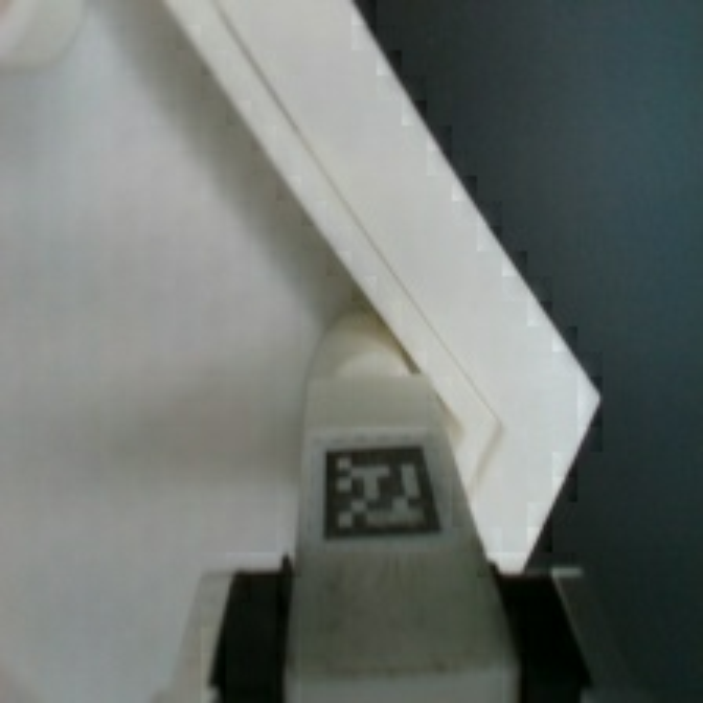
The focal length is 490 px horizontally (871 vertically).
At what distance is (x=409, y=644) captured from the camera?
2.66 inches

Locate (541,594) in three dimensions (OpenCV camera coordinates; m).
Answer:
(0.028, 0.021, 0.076)

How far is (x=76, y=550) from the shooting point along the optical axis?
155mm

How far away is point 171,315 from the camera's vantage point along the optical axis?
0.485 ft

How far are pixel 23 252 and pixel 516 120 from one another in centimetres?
14.6

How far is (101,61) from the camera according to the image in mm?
136

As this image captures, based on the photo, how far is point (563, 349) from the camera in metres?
0.13

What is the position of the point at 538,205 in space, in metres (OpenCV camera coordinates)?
(0.058, -0.025, 0.157)

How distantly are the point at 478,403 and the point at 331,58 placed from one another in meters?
0.06

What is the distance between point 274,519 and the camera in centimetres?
16.0

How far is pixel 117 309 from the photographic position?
146 mm

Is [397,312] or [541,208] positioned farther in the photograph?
[541,208]

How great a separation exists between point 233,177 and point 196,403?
41 millimetres

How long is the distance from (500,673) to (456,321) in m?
0.07

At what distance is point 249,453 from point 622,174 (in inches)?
5.08

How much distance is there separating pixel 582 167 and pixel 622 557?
3.21 inches

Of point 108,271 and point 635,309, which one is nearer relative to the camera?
point 108,271

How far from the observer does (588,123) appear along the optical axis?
155 millimetres

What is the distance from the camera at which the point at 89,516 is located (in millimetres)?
154

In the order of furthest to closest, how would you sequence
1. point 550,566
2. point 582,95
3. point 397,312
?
1. point 550,566
2. point 582,95
3. point 397,312

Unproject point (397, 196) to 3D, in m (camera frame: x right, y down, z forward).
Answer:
(0.010, -0.021, 0.123)

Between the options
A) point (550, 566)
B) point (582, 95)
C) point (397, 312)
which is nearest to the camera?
point (397, 312)

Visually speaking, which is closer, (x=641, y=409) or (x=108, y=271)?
(x=108, y=271)
